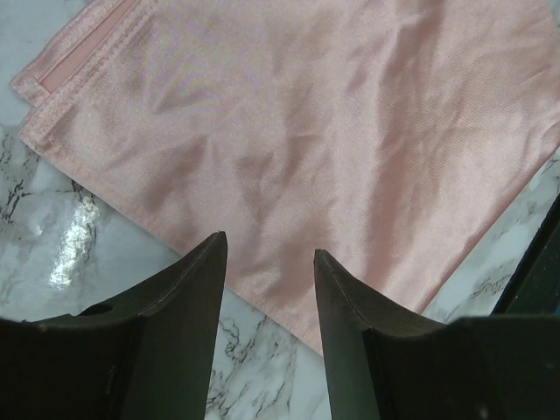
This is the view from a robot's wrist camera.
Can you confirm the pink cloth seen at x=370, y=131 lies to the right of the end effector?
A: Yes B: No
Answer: A
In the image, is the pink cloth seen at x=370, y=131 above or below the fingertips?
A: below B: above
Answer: B
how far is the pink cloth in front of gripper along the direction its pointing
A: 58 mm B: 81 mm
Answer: B
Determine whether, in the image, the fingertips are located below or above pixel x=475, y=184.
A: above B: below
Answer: B
